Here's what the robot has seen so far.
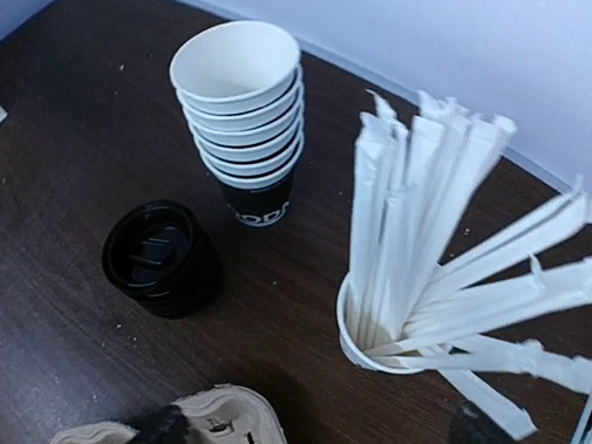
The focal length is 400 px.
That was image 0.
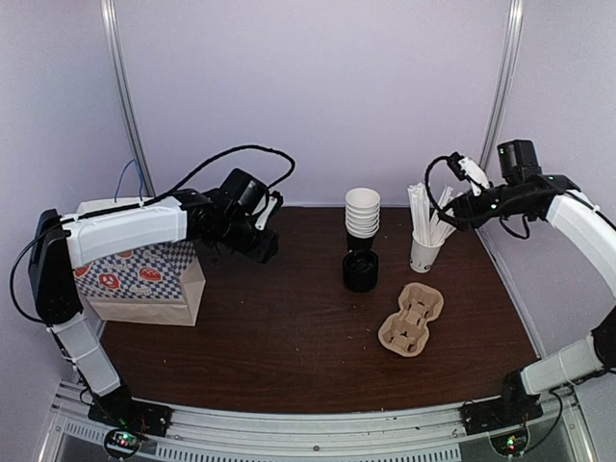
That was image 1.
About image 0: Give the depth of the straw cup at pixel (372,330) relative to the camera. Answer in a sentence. In camera coordinates, the straw cup at pixel (372,330) has a depth of 0.275 metres.
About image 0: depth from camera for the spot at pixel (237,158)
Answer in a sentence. The distance between the camera and the spot at pixel (237,158) comes out to 0.291 metres.
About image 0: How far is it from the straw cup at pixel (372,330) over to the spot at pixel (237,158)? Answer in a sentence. Between the straw cup at pixel (372,330) and the spot at pixel (237,158), the distance is 0.159 metres.
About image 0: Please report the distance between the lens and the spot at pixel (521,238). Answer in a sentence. Looking through the camera, the spot at pixel (521,238) is about 0.201 metres away.
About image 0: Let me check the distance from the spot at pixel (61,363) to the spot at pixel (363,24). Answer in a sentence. A straight line from the spot at pixel (61,363) to the spot at pixel (363,24) would be 0.538 metres long.
